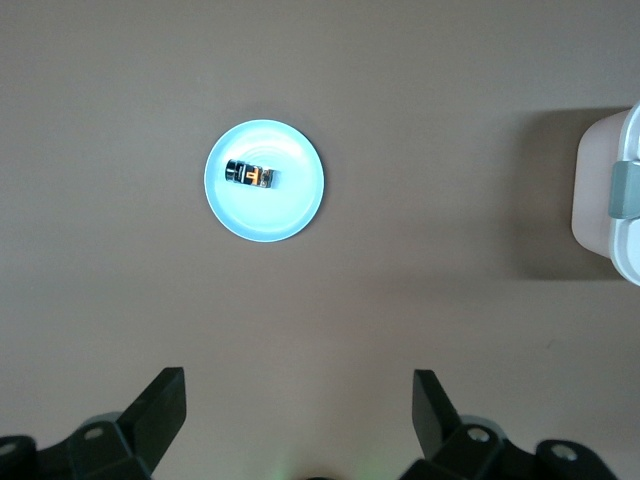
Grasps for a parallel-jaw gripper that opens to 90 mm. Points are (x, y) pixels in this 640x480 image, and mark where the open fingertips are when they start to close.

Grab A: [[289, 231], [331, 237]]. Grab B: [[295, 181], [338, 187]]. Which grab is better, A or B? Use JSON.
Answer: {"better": "B", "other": "finger_hits_object"}

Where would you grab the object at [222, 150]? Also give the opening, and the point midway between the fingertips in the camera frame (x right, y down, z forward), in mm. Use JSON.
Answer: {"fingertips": [[258, 114], [261, 144]], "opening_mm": 45, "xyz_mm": [-97, -175, 591]}

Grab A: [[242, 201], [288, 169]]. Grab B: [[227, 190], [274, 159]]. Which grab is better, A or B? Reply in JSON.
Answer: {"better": "B", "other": "slips"}

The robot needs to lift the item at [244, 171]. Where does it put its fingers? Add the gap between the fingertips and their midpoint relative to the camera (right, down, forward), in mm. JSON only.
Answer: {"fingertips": [[248, 190], [253, 157]], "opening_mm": 51, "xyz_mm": [-111, -108, 598]}

